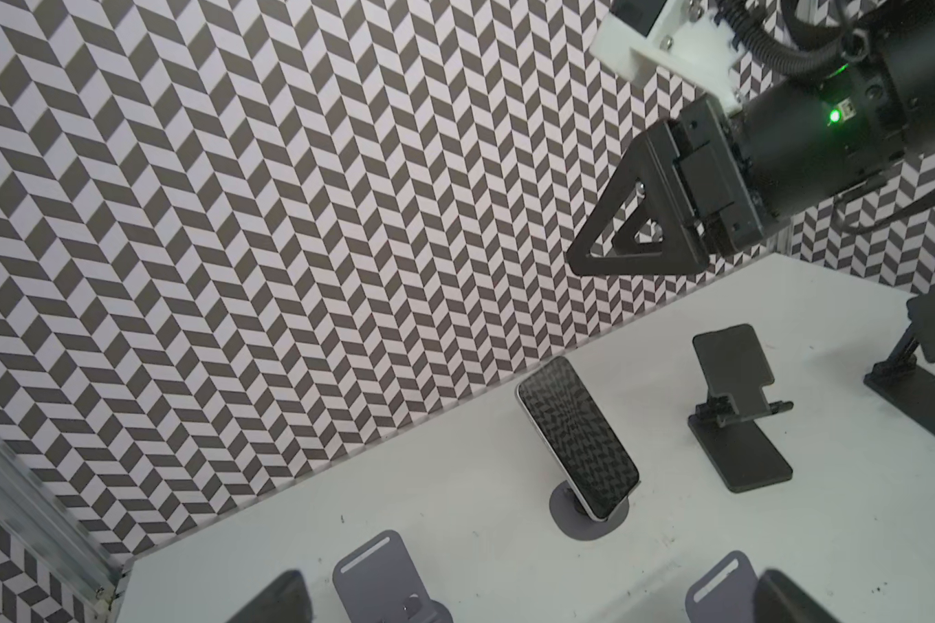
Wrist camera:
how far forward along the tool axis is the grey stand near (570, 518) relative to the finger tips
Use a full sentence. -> Along the gripper's pointing direction, the grey stand near (570, 518) lies ahead of the fingertips by 28 centimeters.
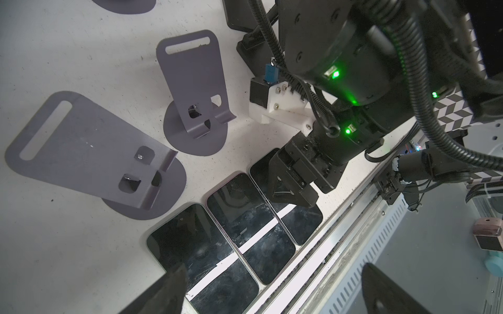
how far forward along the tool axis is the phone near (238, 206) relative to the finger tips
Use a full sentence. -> Along the gripper's pointing direction, the phone near (238, 206) lies ahead of the fingertips by 14 centimeters.
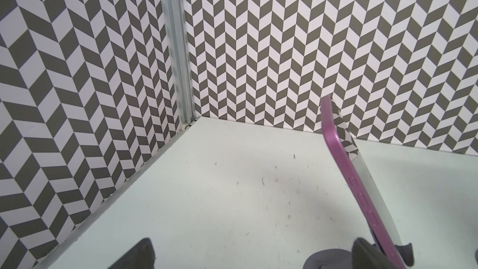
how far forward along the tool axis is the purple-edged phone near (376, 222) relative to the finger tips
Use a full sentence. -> Along the gripper's pointing direction, the purple-edged phone near (376, 222) lies ahead of the fingertips by 2 centimeters.
